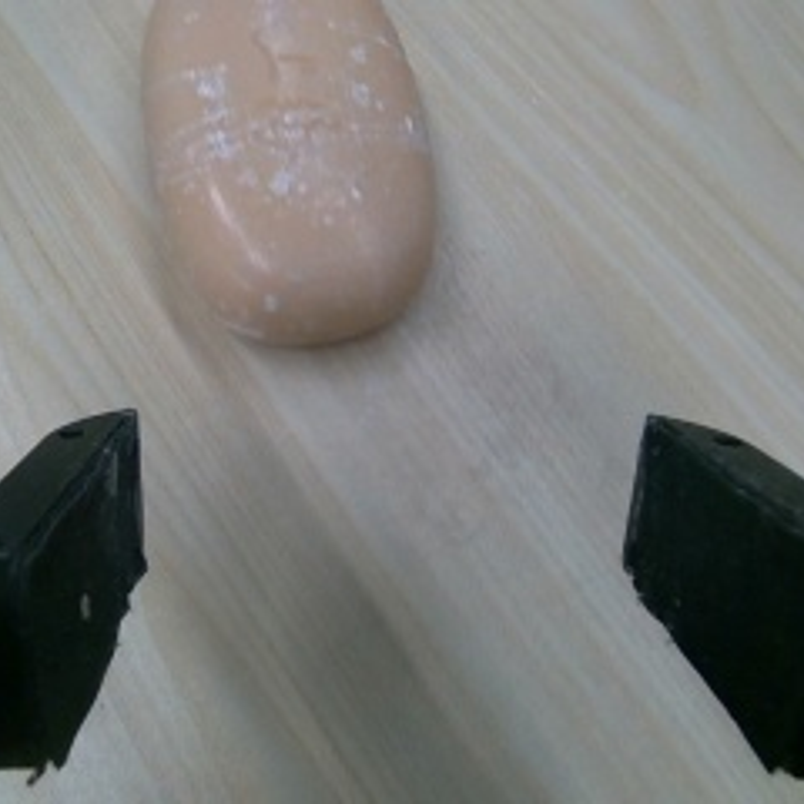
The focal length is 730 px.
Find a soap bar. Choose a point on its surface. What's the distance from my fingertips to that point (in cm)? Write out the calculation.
Where the fingertips would meet: at (371, 444), depth ≈ 11.2 cm
Soap bar: at (283, 108), depth ≈ 14.2 cm
Ahead = object depth - fingertip depth = 14.2 - 11.2 = 3.0 cm
Right of the fingertips ≈ -1.5 cm
Down from the fingertips ≈ -6.3 cm
Total distance = √(ahead² + right² + down²) = √(3.0² + (-1.5)² + (-6.3)²) = 7.1 cm
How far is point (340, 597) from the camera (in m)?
0.15
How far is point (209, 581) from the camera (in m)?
0.15
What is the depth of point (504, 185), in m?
0.17
